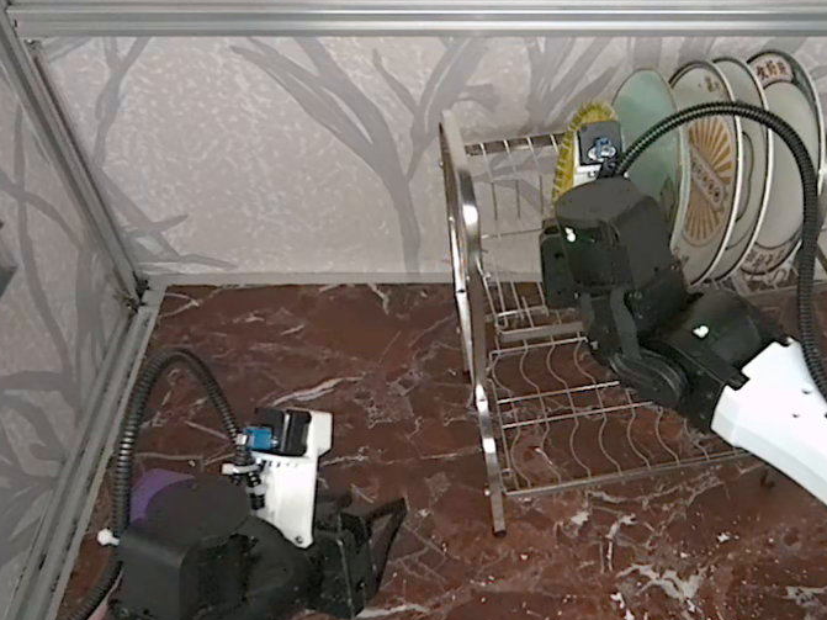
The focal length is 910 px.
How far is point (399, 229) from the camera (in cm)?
122.0
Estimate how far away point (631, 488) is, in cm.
103.9
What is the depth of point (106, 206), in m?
1.160
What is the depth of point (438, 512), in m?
1.010
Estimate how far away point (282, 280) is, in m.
1.249
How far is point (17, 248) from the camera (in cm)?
103.0
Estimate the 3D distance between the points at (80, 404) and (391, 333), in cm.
40.9
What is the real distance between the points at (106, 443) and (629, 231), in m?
0.801
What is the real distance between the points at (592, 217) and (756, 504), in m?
0.567
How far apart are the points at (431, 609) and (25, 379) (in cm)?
53.9
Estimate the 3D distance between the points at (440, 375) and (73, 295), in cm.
47.8
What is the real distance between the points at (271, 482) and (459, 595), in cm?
40.0
